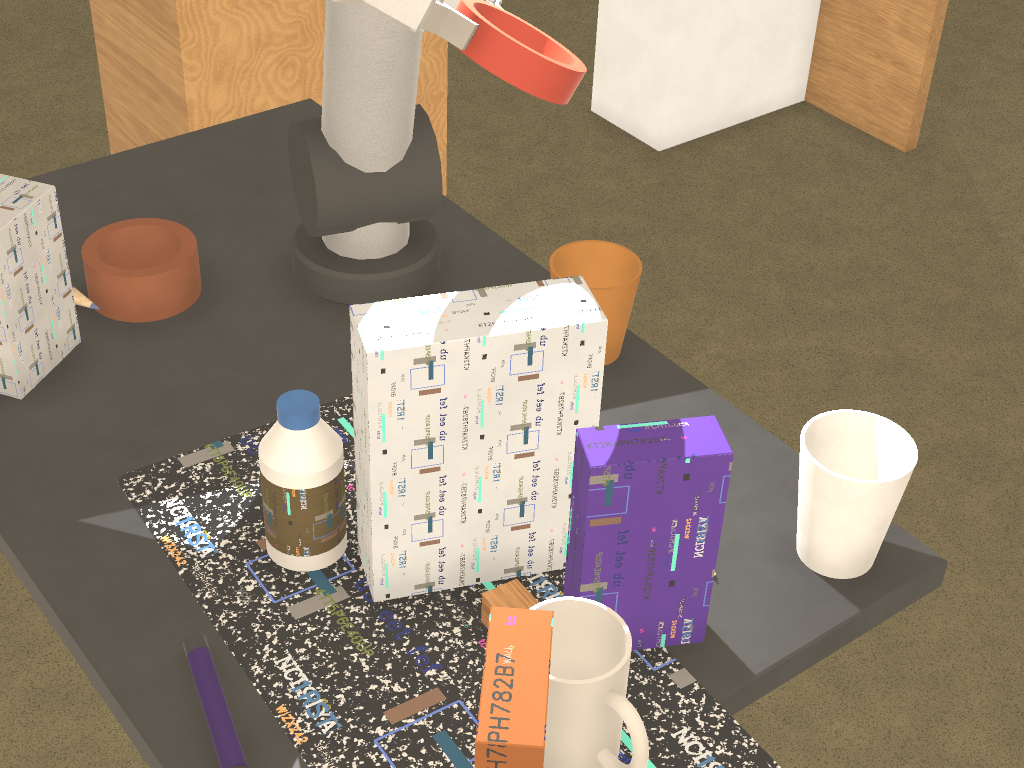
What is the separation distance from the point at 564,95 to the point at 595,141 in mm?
2040

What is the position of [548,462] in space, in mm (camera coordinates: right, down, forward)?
(25, 55, 1049)

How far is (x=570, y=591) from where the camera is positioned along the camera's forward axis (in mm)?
1038

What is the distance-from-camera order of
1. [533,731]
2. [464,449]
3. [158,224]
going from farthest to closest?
[158,224], [464,449], [533,731]

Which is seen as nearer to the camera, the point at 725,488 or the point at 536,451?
the point at 725,488

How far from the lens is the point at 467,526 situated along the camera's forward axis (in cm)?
106.3

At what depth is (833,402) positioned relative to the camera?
7.595ft

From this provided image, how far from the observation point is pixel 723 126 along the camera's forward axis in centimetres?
302.3

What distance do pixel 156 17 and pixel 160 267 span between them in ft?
3.200

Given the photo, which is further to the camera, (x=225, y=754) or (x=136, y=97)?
(x=136, y=97)

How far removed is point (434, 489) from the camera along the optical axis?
1.033 metres

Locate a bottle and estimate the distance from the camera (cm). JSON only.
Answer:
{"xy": [303, 486], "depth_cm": 105.6}

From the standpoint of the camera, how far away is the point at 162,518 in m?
1.146

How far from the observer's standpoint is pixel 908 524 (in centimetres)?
209.6

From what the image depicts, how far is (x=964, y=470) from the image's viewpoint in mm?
2195

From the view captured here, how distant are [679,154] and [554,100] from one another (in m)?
2.028

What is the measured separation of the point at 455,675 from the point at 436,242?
0.510 meters

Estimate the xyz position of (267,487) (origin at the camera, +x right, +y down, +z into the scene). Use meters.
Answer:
(-0.174, 0.074, 1.069)
